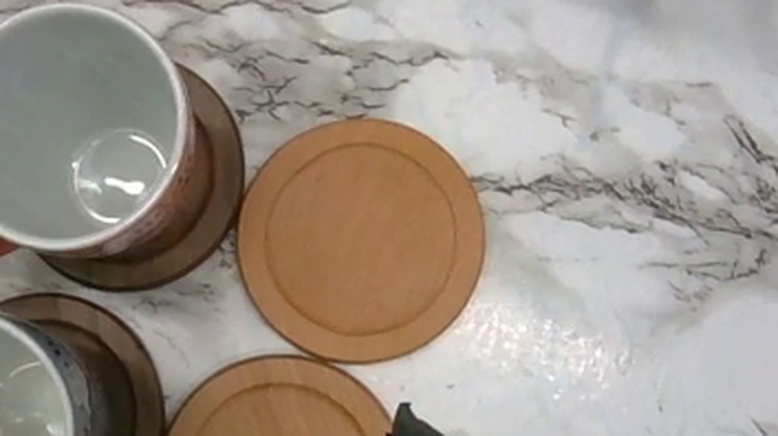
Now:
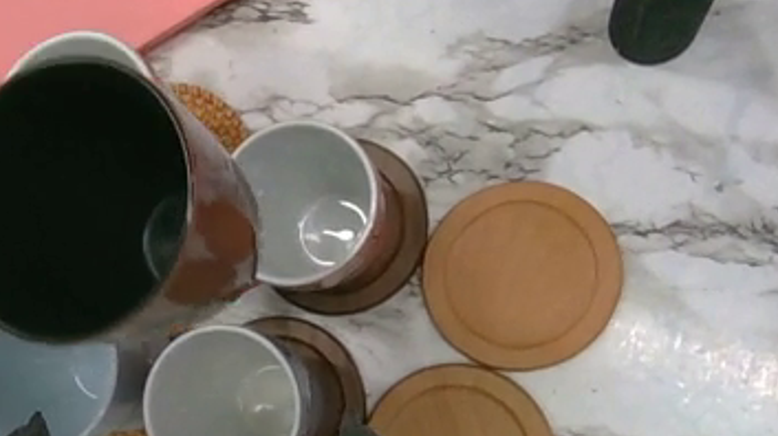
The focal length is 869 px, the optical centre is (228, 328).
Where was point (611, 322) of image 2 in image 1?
[471, 301]
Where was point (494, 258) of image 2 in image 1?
[329, 218]
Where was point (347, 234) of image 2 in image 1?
[137, 184]
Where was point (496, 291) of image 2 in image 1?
[332, 261]
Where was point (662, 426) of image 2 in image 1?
[529, 428]
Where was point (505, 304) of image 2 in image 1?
[343, 278]
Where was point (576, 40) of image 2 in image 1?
out of view
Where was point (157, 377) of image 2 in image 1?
out of view
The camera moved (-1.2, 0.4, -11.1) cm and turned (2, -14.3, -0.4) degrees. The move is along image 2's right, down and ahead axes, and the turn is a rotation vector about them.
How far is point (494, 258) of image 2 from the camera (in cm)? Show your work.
Same point in image 1: (329, 218)
Lens distortion: small
With the camera's turn undone = (329, 218) rotated by (-2, 14.3, 0.4) degrees = (560, 244)
Shift in x = 560 - 494 = 66 px
Pixels from centre = 560 - 228 = 332 px
Depth = (focal length * move right - pixels from centre * move ahead) / shift = (869 * (-1.2) - 332 * (-11.1)) / 66 = (-1042.8 - (-3685.2)) / 66 = 2642.4 / 66 = 40.0 cm
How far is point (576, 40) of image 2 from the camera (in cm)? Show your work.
Same point in image 1: out of view, so can't triangulate
Depth by eye ~ 41.2 cm
